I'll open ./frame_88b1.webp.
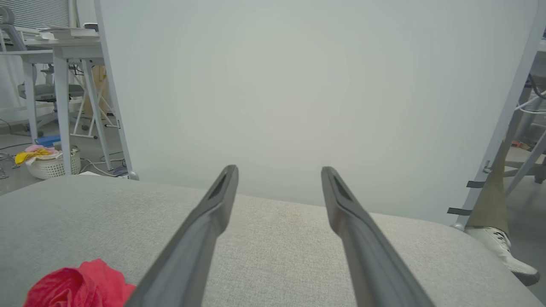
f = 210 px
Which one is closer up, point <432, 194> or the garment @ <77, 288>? The garment @ <77, 288>.
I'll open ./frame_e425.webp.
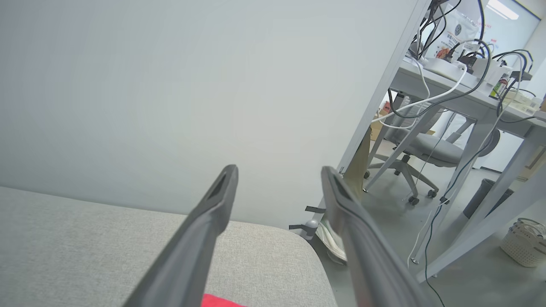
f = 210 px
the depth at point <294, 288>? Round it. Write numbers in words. Thirty-five centimetres.
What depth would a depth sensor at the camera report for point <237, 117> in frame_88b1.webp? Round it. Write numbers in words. Sixty-seven centimetres.
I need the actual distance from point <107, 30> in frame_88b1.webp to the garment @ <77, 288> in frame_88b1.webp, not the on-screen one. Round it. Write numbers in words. Eighty-one centimetres.
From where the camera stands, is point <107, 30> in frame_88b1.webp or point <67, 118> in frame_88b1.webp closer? Point <107, 30> in frame_88b1.webp.
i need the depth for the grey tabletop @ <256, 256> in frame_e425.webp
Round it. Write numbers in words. Thirty-eight centimetres.
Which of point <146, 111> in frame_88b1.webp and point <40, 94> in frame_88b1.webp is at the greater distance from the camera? Point <40, 94> in frame_88b1.webp.
